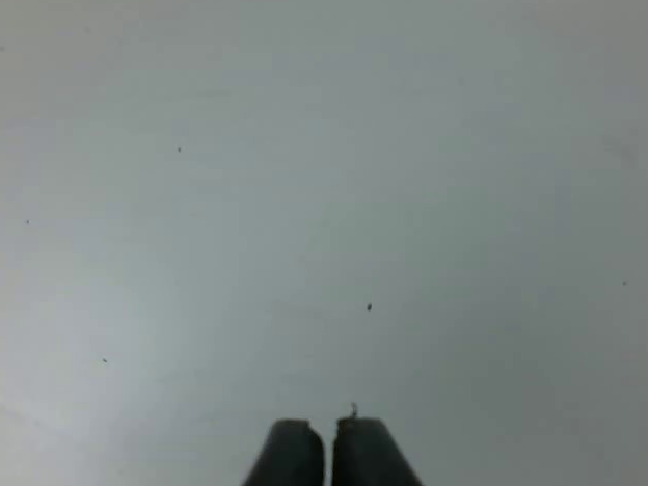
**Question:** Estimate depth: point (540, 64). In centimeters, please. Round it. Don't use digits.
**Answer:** Twenty-three centimetres

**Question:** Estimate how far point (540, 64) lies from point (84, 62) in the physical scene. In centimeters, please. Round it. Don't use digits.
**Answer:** Eleven centimetres

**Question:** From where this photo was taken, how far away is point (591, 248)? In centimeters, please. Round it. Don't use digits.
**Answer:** Twenty-three centimetres

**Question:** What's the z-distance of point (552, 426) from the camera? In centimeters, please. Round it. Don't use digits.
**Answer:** Twenty-two centimetres

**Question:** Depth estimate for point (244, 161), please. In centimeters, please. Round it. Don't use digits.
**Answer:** Twenty-two centimetres

